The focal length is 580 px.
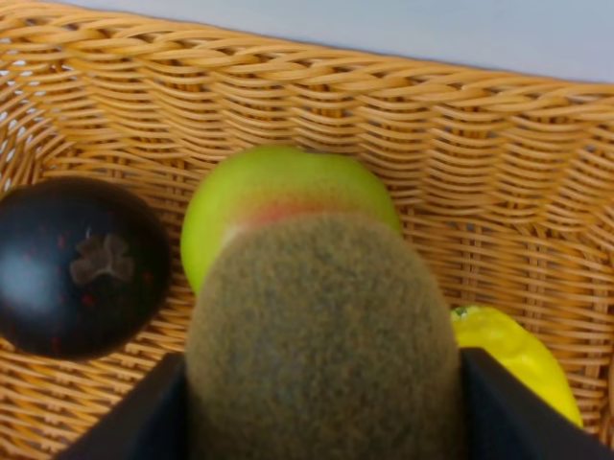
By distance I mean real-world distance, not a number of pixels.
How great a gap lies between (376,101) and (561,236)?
0.09 meters

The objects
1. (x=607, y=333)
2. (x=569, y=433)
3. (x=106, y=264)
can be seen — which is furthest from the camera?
(x=607, y=333)

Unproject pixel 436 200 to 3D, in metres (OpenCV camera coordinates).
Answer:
(0.050, -0.013, 0.220)

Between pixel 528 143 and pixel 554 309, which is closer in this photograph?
pixel 528 143

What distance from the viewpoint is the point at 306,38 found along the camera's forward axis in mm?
196

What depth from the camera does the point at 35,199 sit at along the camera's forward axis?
18.3cm

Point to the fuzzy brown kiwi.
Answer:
(322, 345)

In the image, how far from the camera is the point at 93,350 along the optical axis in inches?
7.37

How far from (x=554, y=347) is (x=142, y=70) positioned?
0.585 feet

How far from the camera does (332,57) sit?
0.606 ft

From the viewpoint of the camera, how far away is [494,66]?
0.639ft

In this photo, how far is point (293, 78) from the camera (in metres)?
0.19

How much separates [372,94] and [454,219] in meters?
0.07

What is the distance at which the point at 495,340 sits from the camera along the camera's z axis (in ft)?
0.64

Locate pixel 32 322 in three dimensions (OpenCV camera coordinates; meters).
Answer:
(-0.082, 0.027, 0.176)

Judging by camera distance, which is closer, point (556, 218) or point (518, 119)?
point (518, 119)

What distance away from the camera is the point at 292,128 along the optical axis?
0.673 ft

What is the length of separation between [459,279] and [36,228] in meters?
0.15
